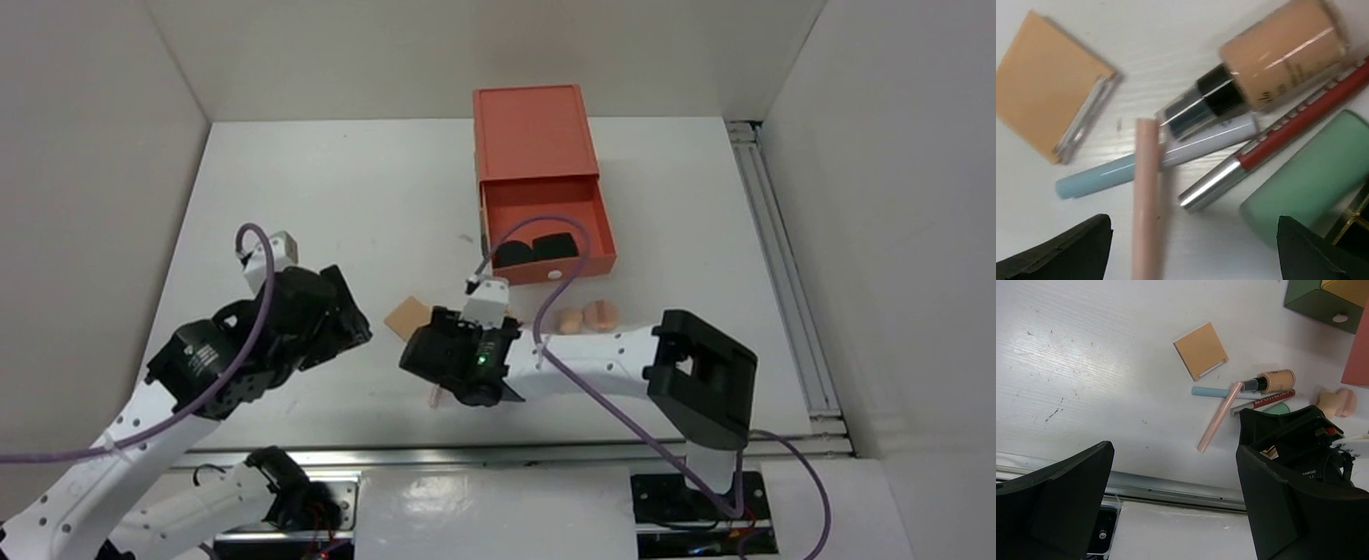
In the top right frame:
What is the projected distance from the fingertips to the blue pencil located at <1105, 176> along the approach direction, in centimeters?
It's 5.6 cm.

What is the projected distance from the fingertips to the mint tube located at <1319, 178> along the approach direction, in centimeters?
It's 2.5 cm.

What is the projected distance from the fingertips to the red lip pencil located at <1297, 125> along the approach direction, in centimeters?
It's 5.7 cm.

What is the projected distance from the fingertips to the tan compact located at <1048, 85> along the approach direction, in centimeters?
It's 9.8 cm.

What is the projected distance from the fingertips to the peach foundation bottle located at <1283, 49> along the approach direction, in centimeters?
It's 6.6 cm.

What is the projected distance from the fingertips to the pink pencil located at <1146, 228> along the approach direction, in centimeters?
It's 2.6 cm.

